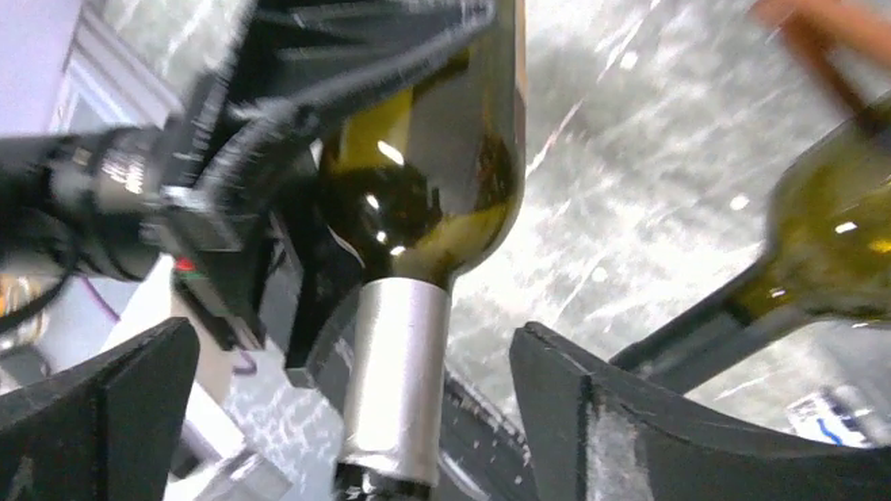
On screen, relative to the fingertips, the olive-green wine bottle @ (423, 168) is higher.
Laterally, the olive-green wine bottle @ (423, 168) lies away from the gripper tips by 20 mm to the right.
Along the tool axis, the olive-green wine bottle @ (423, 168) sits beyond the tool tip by 59 mm.
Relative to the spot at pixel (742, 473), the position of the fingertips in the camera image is higher.
